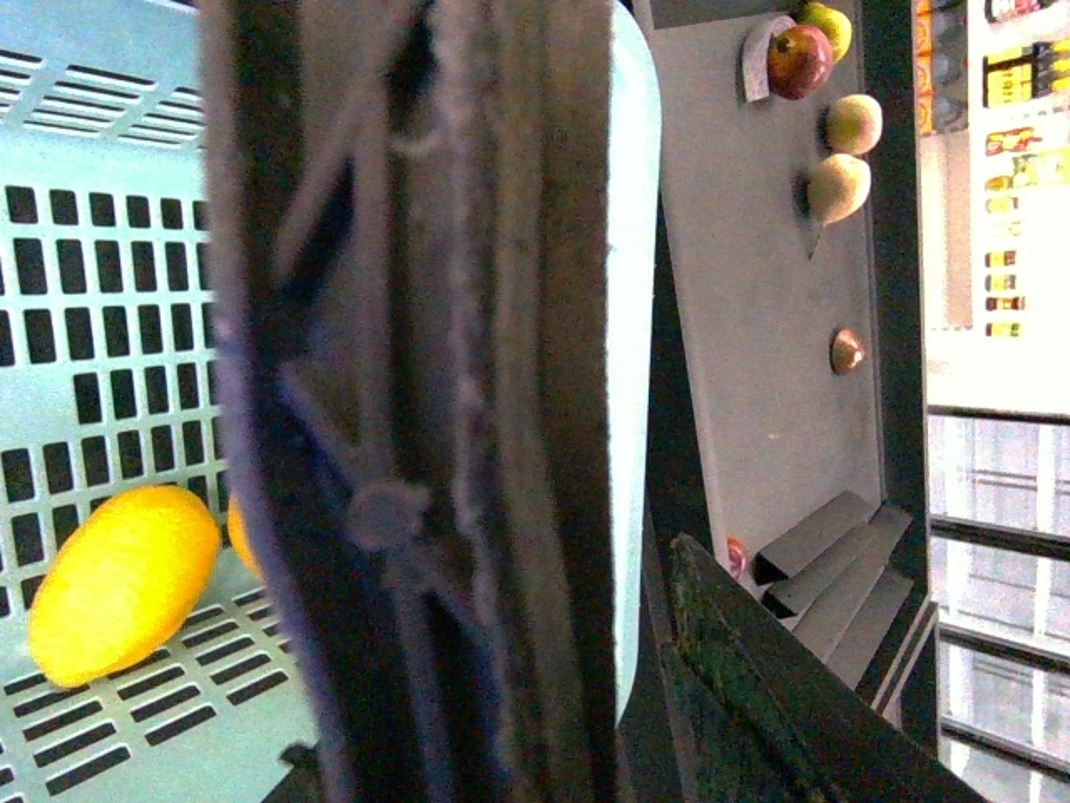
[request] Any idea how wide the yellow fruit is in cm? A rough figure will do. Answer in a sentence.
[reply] My estimate is 6 centimeters.
